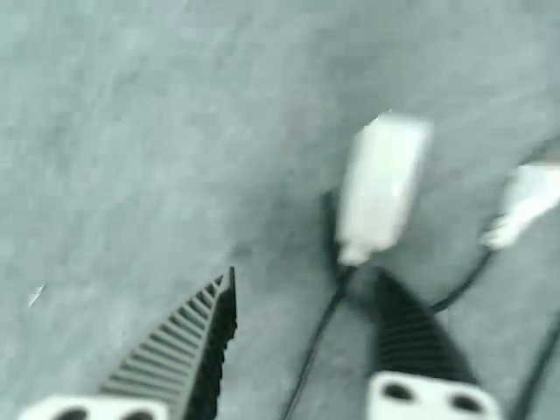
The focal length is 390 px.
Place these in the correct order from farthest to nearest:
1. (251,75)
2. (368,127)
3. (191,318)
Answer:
(251,75), (368,127), (191,318)

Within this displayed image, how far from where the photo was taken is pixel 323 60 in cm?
18.3

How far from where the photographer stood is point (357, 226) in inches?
6.38

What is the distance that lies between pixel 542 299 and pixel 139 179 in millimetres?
193

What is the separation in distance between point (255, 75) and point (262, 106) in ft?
0.047

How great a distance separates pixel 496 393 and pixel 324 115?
0.150m

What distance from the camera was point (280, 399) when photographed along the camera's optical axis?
6.87 inches

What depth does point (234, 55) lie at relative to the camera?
7.12 inches

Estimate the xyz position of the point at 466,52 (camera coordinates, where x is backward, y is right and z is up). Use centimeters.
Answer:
(-18.8, 8.9, 7.5)

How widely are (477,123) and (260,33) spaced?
4.32 inches

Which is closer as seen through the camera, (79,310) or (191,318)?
(191,318)

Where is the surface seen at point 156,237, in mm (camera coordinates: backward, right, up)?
(-175, -54, -12)

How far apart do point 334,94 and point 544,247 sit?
0.400ft

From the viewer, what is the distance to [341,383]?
0.176 meters

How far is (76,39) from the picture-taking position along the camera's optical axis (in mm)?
177

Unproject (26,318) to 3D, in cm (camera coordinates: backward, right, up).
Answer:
(-17.0, -10.8, -4.6)

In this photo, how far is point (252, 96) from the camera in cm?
18.1

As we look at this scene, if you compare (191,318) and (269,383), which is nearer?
(191,318)

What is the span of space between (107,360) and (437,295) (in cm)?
14.9

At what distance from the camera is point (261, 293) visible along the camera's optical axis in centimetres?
17.7

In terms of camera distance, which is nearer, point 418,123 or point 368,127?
point 368,127

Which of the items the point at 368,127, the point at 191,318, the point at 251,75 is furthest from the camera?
the point at 251,75

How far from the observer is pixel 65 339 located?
6.72 inches
